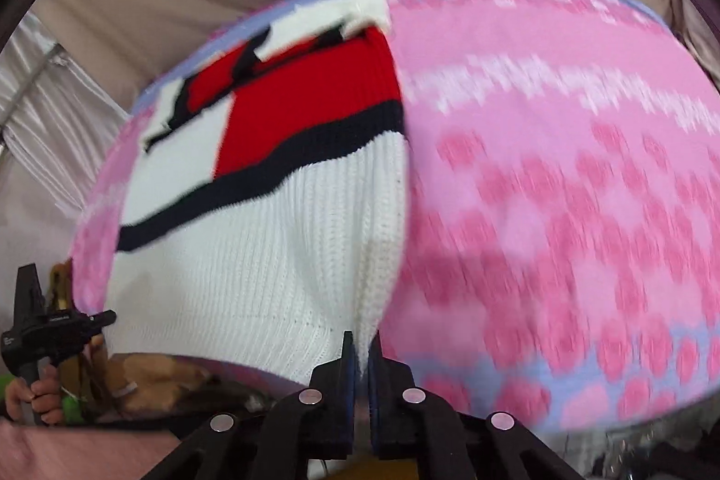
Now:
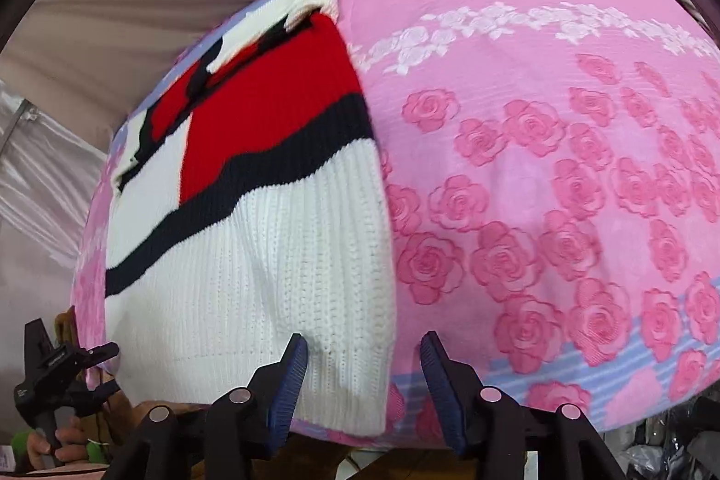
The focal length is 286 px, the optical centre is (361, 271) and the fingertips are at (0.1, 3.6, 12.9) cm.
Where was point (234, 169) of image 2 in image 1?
[276, 154]
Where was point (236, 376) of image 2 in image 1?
[253, 337]
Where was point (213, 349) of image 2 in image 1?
[233, 310]
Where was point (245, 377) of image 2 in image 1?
[261, 341]
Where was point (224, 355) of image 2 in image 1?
[244, 317]
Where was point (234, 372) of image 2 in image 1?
[252, 333]
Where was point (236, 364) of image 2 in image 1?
[255, 326]
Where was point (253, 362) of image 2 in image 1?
[275, 328]
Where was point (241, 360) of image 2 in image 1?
[262, 323]
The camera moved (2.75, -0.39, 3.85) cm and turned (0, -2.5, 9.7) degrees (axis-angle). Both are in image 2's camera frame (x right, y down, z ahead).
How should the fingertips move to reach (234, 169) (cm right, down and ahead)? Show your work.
Match in image 1: (276, 154)
Lens distortion: too large to triangulate
Depth ~ 20.0 cm
Right of the camera ~ -10.0 cm
Down from the camera ~ -8.0 cm
From the fingertips = (right, down, depth) - fingertips = (-10.0, -8.0, 20.0) - (0.1, 3.6, 12.9) = (-10.1, -11.6, 7.1) cm
Between the fingers? no
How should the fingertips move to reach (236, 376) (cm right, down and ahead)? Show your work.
Match in image 1: (253, 337)
Lens distortion: too large to triangulate
Depth ~ 15.5 cm
Right of the camera ~ -7.6 cm
Down from the camera ~ 6.5 cm
From the fingertips = (right, down, depth) - fingertips = (-7.6, 6.5, 15.5) - (0.1, 3.6, 12.9) = (-7.7, 2.9, 2.6) cm
Between the fingers? no
